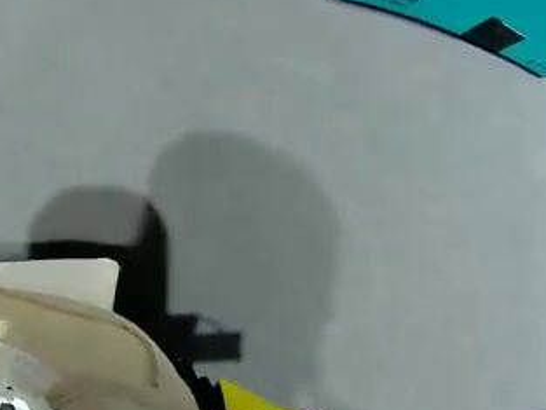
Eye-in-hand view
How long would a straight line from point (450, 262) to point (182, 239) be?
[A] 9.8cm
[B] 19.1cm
[B]
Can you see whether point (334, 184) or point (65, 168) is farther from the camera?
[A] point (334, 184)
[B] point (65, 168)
[A]
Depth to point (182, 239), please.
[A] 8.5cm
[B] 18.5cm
[B]
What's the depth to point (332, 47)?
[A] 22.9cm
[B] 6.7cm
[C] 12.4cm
[A]
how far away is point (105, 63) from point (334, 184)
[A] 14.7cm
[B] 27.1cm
[A]
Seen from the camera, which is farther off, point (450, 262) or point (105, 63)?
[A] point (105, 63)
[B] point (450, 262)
[B]
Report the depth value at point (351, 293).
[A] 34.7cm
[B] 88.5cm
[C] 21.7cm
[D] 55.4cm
[C]
